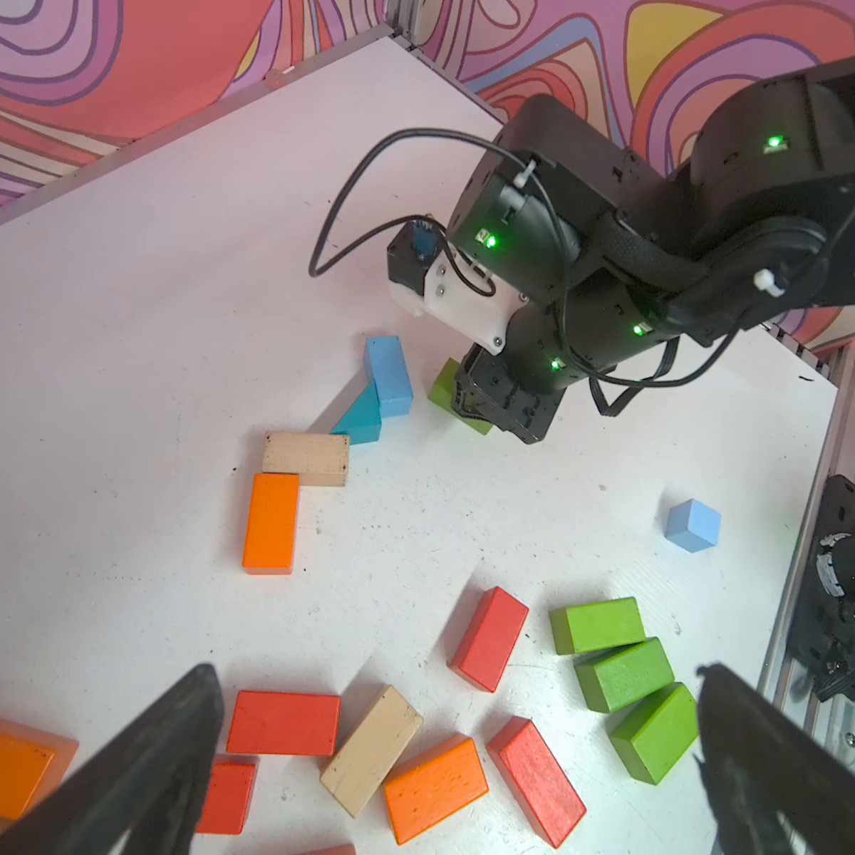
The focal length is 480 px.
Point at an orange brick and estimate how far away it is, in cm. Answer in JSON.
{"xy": [438, 781], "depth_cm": 28.2}
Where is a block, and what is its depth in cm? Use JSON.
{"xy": [353, 776], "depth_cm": 27.3}
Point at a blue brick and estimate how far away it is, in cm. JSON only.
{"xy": [695, 524], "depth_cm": 40.0}
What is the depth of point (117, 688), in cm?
28.3
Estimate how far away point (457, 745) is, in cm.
29.4
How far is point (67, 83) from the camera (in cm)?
40.0
